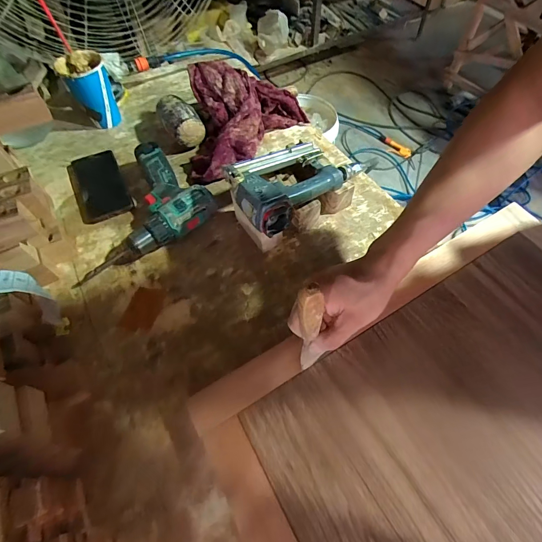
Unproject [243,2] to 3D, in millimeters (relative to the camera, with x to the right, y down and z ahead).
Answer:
(-156, -1584, 1913)

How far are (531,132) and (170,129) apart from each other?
22.96 inches

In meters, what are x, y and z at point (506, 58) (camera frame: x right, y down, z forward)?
(1.442, -1.302, 1.881)

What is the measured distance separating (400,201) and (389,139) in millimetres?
456

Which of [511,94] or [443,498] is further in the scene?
[443,498]

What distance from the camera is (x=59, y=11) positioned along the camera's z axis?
0.896 metres

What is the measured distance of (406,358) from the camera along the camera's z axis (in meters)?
0.423

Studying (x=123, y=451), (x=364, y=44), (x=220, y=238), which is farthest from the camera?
(x=364, y=44)

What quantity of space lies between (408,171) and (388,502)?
1602 millimetres

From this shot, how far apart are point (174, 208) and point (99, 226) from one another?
0.157 metres

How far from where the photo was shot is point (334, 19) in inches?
72.67

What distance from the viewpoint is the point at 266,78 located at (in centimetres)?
197.0

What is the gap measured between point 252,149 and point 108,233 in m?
0.299

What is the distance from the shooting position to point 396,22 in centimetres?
211.9

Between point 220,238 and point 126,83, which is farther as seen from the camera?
point 126,83

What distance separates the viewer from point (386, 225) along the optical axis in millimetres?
569

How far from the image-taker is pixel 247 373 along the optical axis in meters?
0.429

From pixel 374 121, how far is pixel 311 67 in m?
0.547

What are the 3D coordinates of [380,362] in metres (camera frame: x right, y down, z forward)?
(0.140, 0.114, 0.422)

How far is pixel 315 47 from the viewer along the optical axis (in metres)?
1.872

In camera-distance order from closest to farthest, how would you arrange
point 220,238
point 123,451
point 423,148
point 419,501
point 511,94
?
point 511,94, point 419,501, point 123,451, point 220,238, point 423,148

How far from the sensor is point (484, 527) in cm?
34.7
